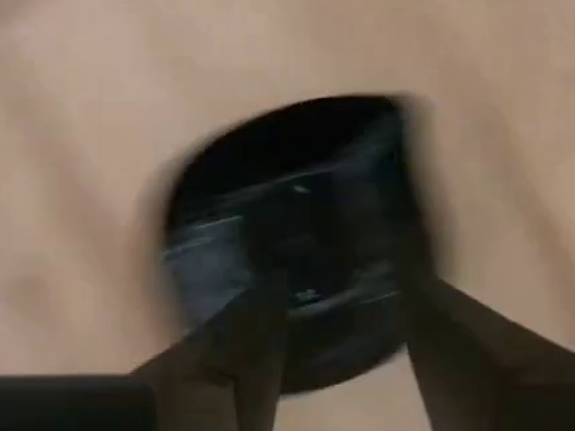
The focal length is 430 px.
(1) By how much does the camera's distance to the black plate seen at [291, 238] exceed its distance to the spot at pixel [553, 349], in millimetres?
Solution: about 64 mm
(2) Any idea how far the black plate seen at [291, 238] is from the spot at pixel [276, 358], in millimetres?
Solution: about 49 mm
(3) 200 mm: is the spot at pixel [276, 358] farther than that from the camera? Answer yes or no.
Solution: no
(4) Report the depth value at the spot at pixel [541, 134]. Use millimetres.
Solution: about 146 mm
